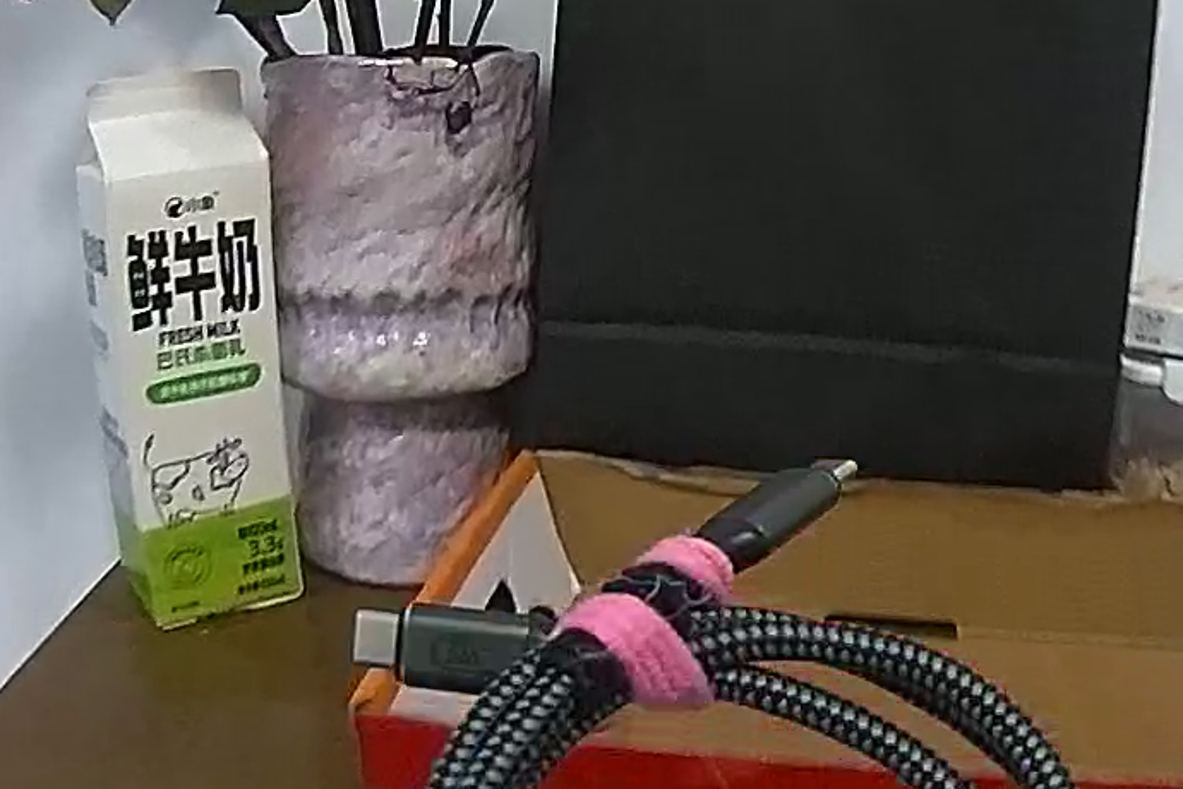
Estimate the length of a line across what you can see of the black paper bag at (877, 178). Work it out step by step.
Physical size ≈ 24.9 cm
Edge pixels: (545, 142), (1135, 206)
Apparent size = √((1135 − 545)² + (206 − 142)²) = 593 px
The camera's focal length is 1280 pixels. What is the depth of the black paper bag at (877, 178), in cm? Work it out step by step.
Distance = focal length × physical size ÷ apparent size = 1280 × 24.9 ÷ 593 = 53.7 cm
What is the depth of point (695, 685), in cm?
15.8
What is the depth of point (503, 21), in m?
0.60
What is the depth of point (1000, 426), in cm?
55.2
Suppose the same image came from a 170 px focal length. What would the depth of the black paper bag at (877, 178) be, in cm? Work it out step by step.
Distance = focal length × physical size ÷ apparent size = 170 × 24.9 ÷ 593 = 7.1 cm
